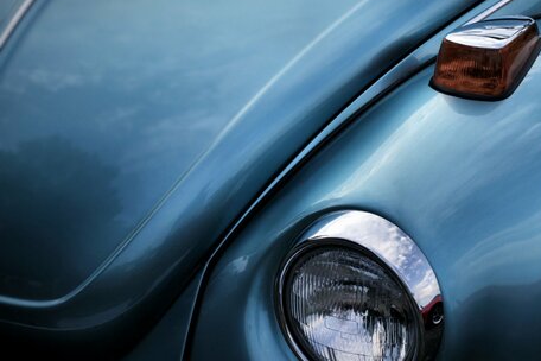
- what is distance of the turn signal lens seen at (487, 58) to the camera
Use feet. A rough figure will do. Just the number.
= 4
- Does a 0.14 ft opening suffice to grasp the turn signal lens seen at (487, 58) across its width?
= no
